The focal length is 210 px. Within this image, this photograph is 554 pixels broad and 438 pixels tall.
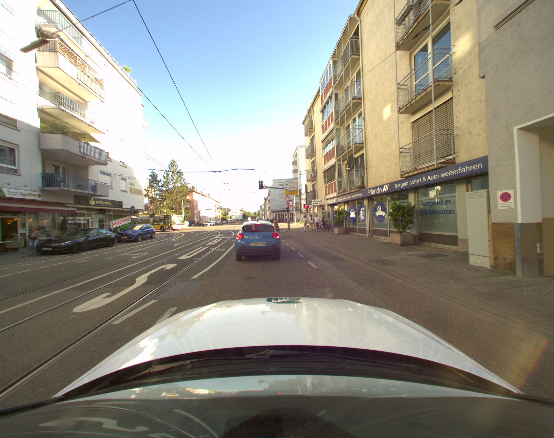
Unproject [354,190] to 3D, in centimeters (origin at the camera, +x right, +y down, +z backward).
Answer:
(498, -180, -1334)

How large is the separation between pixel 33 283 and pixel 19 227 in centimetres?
1606

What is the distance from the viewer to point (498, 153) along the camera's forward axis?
461 centimetres

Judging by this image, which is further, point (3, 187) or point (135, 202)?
point (135, 202)

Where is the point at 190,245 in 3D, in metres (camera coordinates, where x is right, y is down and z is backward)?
(-5.50, 1.64, -13.44)

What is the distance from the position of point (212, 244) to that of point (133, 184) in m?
18.6

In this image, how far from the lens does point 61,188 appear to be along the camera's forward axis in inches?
577

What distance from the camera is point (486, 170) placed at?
4.77 metres

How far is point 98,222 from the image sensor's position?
22242 mm

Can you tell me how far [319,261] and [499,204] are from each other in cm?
484

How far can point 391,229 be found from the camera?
1083 cm

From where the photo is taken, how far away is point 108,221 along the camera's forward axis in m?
23.2

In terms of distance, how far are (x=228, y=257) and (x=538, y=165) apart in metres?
9.16

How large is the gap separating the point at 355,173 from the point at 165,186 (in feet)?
196

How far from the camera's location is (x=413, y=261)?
242 inches

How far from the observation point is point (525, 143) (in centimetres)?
432

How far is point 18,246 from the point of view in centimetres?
1396

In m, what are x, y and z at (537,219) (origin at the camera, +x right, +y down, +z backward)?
(5.60, 0.01, -4.39)

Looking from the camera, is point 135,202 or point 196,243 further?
point 135,202

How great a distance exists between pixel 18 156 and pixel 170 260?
46.0 feet

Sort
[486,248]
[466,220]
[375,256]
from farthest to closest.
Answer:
[375,256], [466,220], [486,248]

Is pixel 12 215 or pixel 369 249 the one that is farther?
pixel 12 215

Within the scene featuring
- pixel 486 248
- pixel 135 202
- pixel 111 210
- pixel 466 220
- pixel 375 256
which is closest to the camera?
pixel 486 248
